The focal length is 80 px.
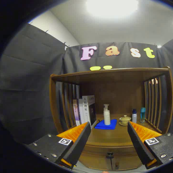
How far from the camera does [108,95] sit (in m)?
0.591

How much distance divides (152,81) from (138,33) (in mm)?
2350

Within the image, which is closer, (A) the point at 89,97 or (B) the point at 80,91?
(A) the point at 89,97

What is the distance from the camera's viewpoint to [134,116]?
400mm

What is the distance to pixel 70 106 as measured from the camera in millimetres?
505

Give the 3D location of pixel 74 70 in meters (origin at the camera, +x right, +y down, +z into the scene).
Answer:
(-0.184, -0.272, 1.165)

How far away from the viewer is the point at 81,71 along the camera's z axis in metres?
1.158

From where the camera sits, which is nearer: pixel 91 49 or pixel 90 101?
pixel 90 101

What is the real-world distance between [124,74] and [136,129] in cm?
26.4

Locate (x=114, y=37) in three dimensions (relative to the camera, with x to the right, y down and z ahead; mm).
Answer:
(739, -1834, 1960)

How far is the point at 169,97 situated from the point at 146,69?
0.542 feet

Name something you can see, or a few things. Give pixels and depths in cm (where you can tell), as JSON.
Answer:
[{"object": "countertop", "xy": [110, 137], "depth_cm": 32.5}, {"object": "small dark knob", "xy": [110, 155]}]

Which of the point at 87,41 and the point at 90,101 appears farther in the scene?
the point at 87,41

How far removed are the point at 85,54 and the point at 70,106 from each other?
1006 millimetres

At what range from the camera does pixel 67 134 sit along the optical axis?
0.094 m

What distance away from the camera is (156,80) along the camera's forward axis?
0.312 metres

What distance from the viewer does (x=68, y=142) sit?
0.220ft

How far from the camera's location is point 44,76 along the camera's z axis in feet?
3.106
